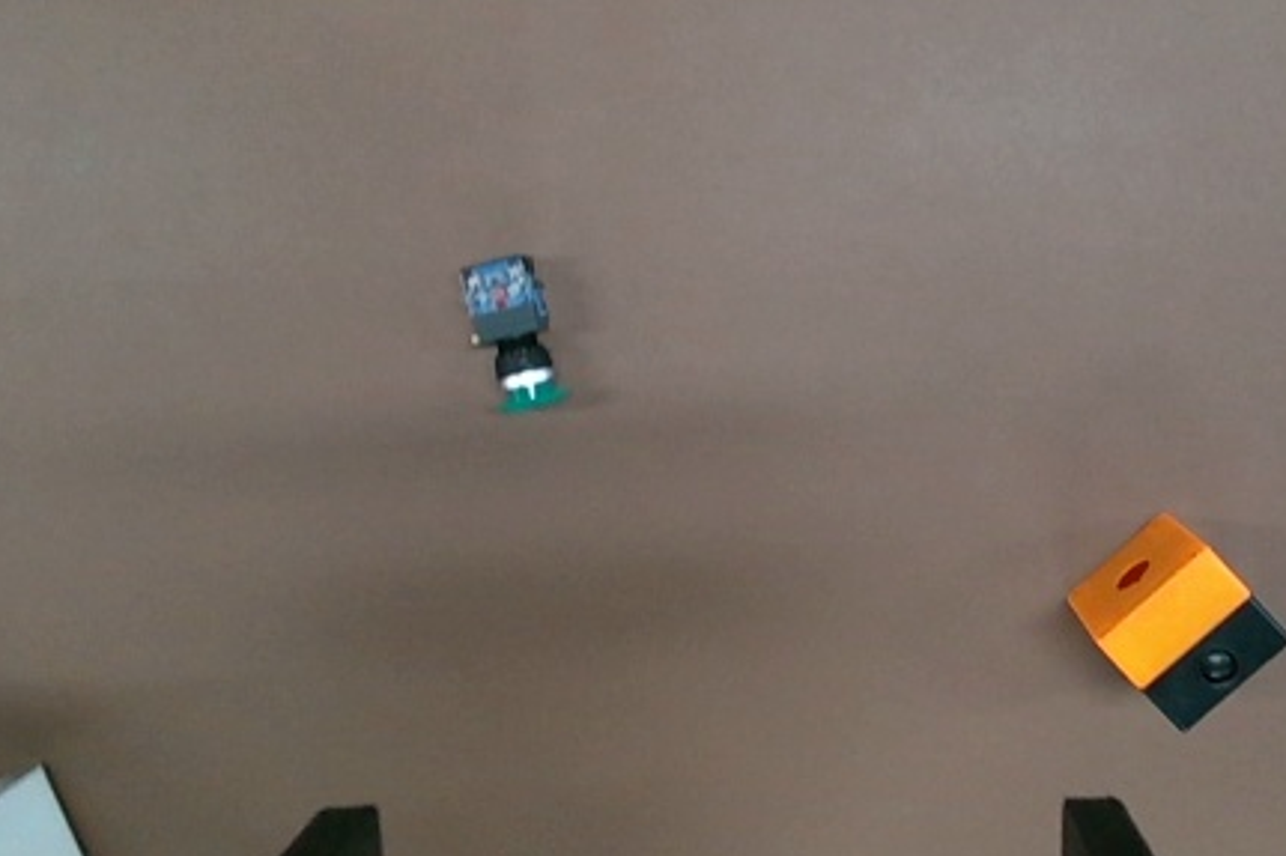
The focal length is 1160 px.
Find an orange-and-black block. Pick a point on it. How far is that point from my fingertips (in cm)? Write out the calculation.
Where the fingertips would meet: at (724, 821), depth ≈ 16.4 cm
Orange-and-black block: at (1168, 612), depth ≈ 55.8 cm
Forward = object depth - fingertip depth = 55.8 - 16.4 = 39.4 cm
Right of the fingertips ≈ 18.9 cm
Down from the fingertips ≈ 4.3 cm
Distance = √(forward² + right² + down²) = √(39.4² + 18.9² + 4.3²) = 43.9 cm
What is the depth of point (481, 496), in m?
0.634
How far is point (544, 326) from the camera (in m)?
0.611
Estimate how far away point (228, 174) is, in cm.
61.1
